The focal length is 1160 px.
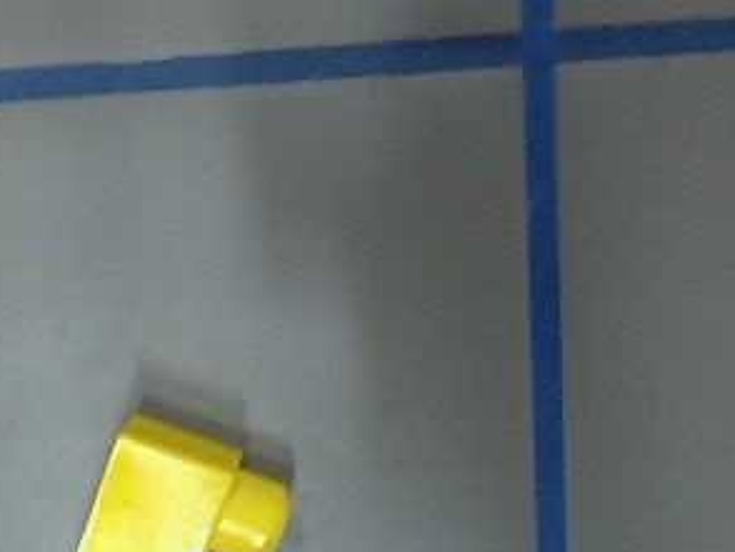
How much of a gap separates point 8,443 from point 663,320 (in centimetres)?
22.5

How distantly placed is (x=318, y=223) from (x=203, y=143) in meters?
0.046

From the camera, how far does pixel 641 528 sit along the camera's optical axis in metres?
0.396

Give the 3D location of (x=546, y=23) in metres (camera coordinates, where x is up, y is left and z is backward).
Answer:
(0.081, -0.058, -0.382)

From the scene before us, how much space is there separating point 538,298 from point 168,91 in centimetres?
14.0

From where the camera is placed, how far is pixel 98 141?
1.256ft

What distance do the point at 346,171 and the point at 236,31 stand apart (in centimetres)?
5.7

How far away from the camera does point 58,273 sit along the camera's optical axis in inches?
15.16

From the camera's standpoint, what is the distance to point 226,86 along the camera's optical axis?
15.01 inches

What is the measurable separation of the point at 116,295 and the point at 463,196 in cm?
12.0

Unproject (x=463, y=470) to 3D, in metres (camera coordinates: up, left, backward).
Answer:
(-0.067, -0.033, -0.393)

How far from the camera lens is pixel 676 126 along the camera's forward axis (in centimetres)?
38.7

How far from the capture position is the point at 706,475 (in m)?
0.395

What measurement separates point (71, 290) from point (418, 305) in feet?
0.380

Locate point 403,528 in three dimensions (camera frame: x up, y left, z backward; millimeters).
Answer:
(-87, -12, -393)

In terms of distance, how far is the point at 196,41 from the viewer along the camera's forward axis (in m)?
0.382

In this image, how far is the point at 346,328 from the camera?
388 millimetres

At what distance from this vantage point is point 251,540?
371mm
